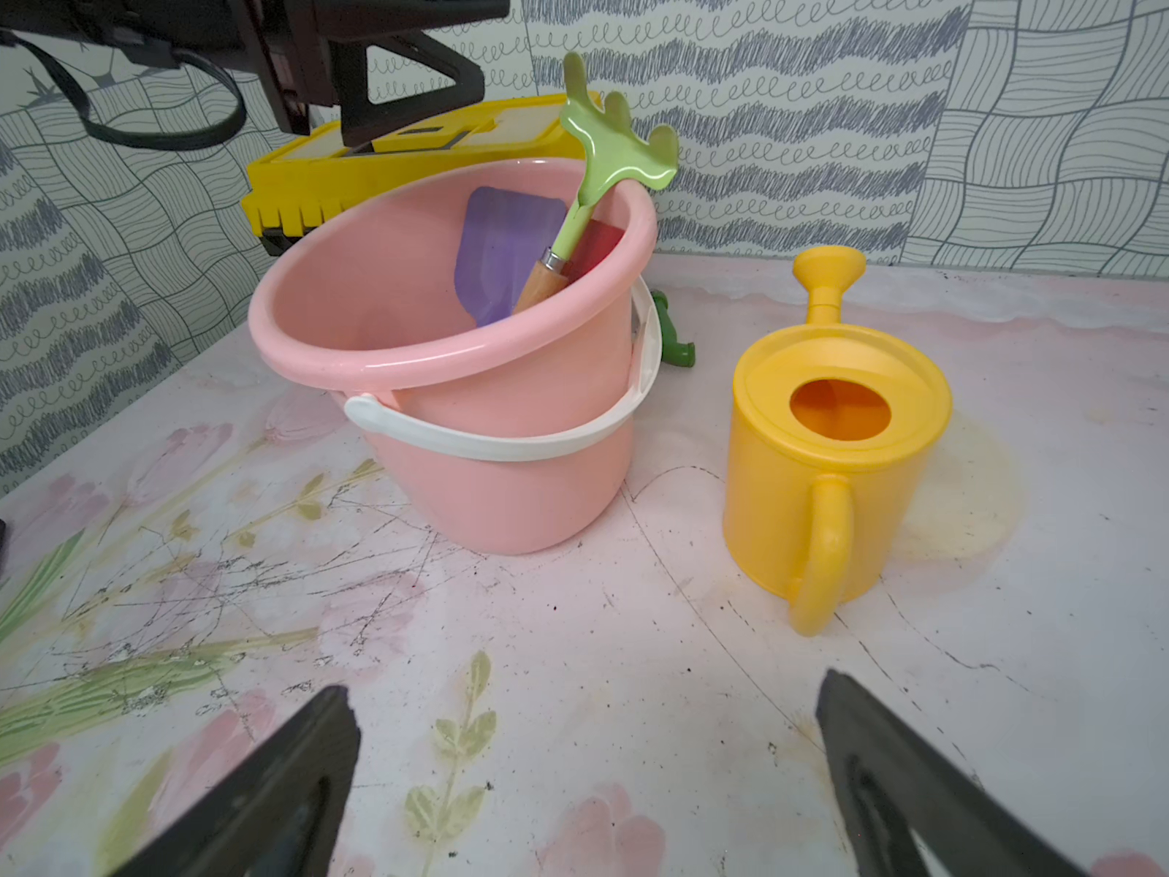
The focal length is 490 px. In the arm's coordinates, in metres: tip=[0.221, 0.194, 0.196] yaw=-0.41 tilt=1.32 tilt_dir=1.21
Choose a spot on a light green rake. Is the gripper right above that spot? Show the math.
Light green rake: pixel (576, 219)
Going straight down, the gripper lands: below the picture
Offset right in the picture ≈ -0.007 m
Offset up in the picture ≈ 0.252 m
Picture right, in the arm's axes = (cos(yaw), sin(yaw)) = (cos(-0.41), sin(-0.41)) = (0.917, -0.399)
Picture up, in the arm's axes = (-sin(yaw), cos(yaw)) = (0.399, 0.917)
Move = offset right · picture right + offset up · picture up = -0.007 · (0.917, -0.399) + 0.252 · (0.399, 0.917) = (0.094, 0.234) m
Target = tip + move = (0.221, 0.194) + (0.094, 0.234) = (0.315, 0.428) m
Length of the move = √(0.094² + 0.234²) = 0.252 m
Lined up (within 0.02 m)? 0.252 ≥ 0.02, so no
